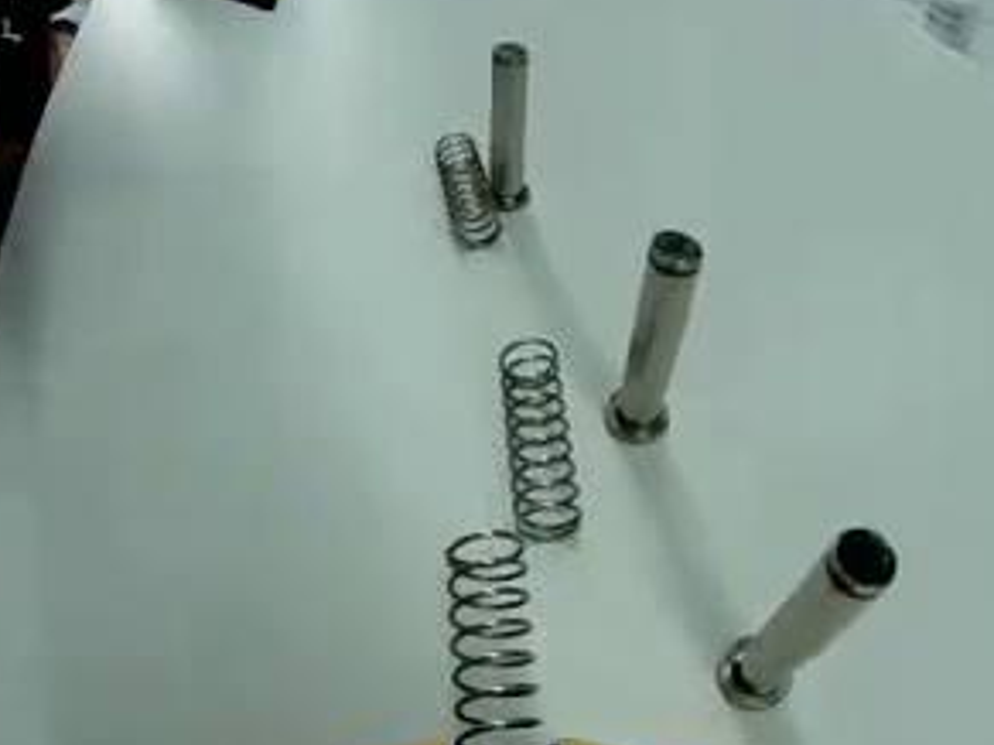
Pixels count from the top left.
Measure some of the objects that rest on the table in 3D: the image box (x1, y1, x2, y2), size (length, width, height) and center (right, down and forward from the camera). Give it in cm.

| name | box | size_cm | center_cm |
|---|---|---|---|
| metal rod | [717, 530, 898, 711] | [1.4, 1.2, 5.8] | [5.5, 4.8, 11.9] |
| metal rod | [605, 232, 704, 444] | [1.3, 1.1, 5.9] | [3.6, -0.4, 16.4] |

